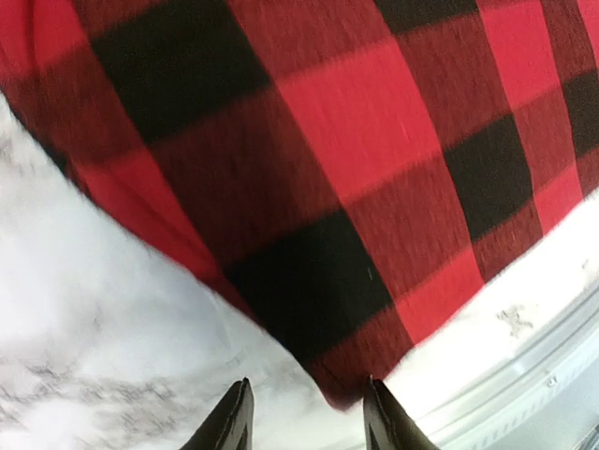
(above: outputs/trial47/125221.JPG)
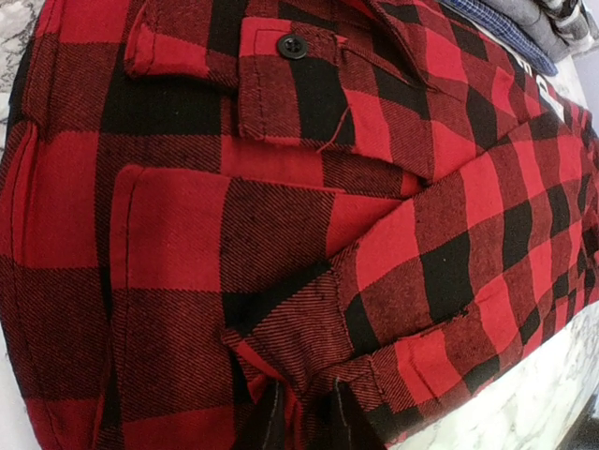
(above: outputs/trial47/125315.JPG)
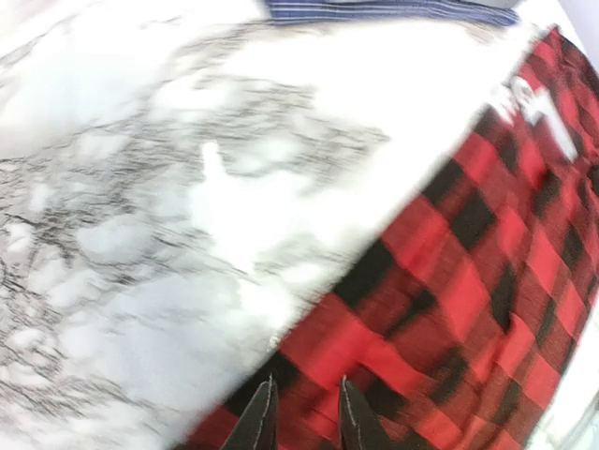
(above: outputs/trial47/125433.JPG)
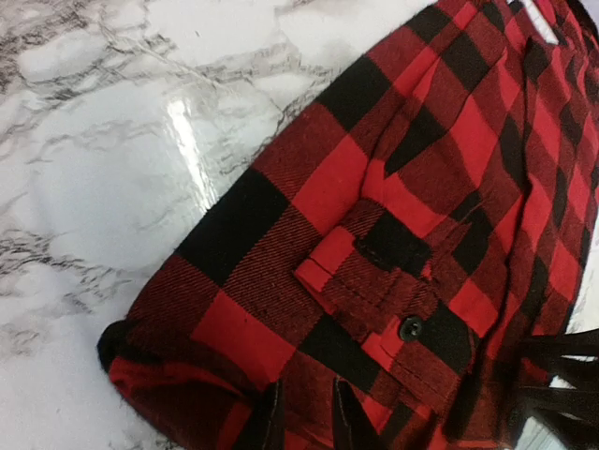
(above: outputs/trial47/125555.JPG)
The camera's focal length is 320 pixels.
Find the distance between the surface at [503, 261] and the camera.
approximately 0.151 m
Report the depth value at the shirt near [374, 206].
approximately 0.120 m
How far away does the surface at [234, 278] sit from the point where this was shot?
approximately 0.104 m
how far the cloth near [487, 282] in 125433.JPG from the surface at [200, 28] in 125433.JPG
approximately 0.238 m
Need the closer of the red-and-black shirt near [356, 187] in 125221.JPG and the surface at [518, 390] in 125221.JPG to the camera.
the red-and-black shirt near [356, 187] in 125221.JPG
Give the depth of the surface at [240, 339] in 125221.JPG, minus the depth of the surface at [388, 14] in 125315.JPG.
-0.035 m
